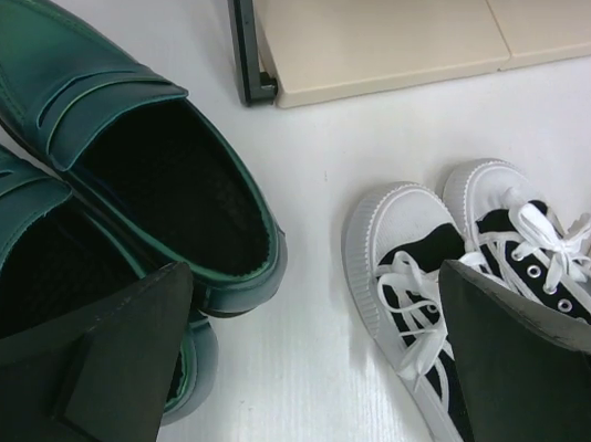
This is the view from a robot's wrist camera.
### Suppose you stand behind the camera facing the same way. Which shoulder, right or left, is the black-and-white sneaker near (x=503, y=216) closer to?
right

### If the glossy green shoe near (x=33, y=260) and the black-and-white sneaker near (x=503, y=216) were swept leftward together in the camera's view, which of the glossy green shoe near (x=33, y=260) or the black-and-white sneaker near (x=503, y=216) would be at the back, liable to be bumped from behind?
the black-and-white sneaker

